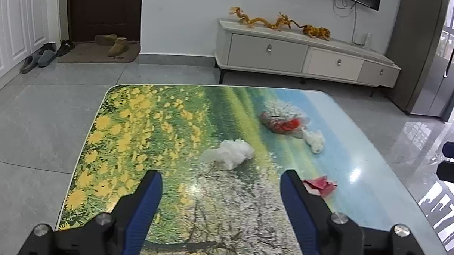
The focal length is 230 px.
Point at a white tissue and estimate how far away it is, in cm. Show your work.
Pixel: (232, 152)
Edges: (221, 143), (234, 167)
Size in pixels = sqrt((234 - 221)**2 + (167 - 143)**2) = 27 px
Physical size ~ 4.1 cm
Distance = focal length * physical size / size in pixels = 230 * 4.1 / 27 = 34.9 cm
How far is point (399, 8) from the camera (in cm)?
169.1
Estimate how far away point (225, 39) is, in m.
1.464
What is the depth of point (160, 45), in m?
1.729
